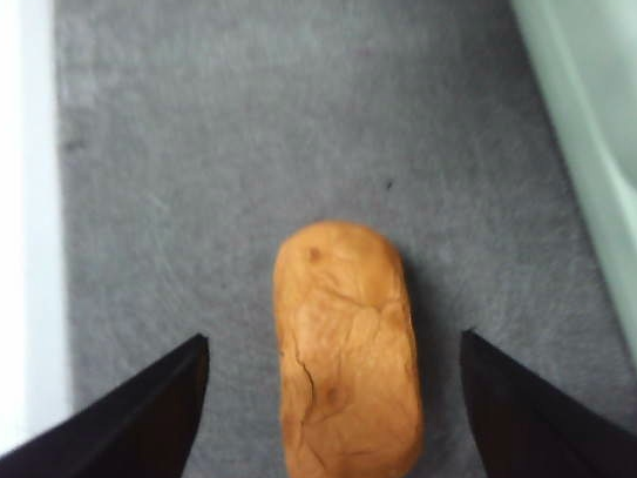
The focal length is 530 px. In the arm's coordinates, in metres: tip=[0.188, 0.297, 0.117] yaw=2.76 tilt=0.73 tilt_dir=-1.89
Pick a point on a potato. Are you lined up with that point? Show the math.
Potato: pixel (351, 410)
Going straight down, the gripper lands at: (342, 368)
Gap right in the picture ≈ 0.003 m
Gap up in the picture ≈ -0.012 m
Picture right, in the arm's axes = (cos(yaw), sin(yaw)) = (cos(2.76), sin(2.76)) = (-0.928, 0.372)
Picture up, in the arm's axes = (-sin(yaw), cos(yaw)) = (-0.372, -0.928)
Move = gap right × picture right + gap up × picture up = 0.003 × (-0.928, 0.372) + (-0.012) × (-0.372, -0.928) = (0.002, 0.012) m
Target = tip + move = (0.188, 0.297) + (0.002, 0.012) = (0.190, 0.309) m
Distance to move = √(0.002² + 0.012²) = 0.012 m
Lined up (within 0.02 m)? 0.012 < 0.02, so yes
